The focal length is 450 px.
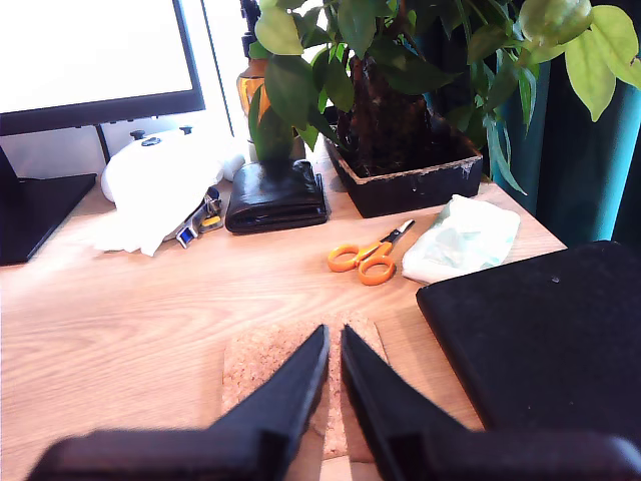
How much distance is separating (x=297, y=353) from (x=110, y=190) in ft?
1.492

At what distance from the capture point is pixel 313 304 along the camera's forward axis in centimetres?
33.3

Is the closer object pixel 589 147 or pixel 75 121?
pixel 75 121

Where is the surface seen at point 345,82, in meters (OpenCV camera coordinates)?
(0.016, -0.136, 0.391)

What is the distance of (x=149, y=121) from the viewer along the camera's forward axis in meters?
0.562

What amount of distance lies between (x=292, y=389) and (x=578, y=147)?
0.561 meters

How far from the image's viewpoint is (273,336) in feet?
0.994

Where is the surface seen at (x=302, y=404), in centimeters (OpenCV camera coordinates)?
(-0.4, 3.1, 8.6)

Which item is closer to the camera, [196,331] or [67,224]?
[196,331]

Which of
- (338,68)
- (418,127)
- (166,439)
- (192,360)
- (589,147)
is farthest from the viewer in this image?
(589,147)

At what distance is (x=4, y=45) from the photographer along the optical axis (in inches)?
14.20

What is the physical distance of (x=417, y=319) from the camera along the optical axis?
1.014 ft

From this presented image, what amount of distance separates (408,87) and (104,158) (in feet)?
1.349

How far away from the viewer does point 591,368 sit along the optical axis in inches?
8.90

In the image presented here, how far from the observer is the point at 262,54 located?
17.51 inches

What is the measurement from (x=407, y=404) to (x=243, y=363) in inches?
8.47

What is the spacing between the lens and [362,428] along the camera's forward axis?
0.304ft

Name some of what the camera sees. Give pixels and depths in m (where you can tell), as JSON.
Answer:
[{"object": "plant pot", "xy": [412, 179], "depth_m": 0.407}, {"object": "black wallet", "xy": [275, 200], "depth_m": 0.422}, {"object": "cork coaster", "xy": [271, 361]}]
